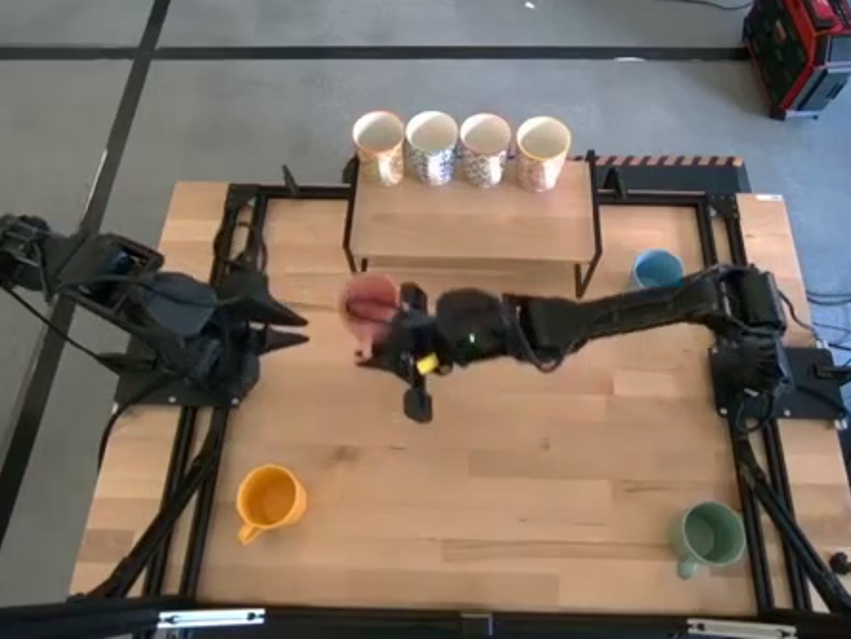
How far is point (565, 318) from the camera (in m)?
0.731
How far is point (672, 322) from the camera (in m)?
0.706
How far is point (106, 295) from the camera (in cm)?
63.4
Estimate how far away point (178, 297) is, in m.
0.604
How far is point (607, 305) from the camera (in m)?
0.721
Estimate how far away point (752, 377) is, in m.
0.908
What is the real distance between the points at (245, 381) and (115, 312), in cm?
14.8
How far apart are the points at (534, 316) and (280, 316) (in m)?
0.322
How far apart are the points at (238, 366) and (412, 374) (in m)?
0.208
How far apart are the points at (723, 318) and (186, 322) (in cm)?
57.3
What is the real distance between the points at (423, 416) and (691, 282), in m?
0.354
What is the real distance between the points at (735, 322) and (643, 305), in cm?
10.1
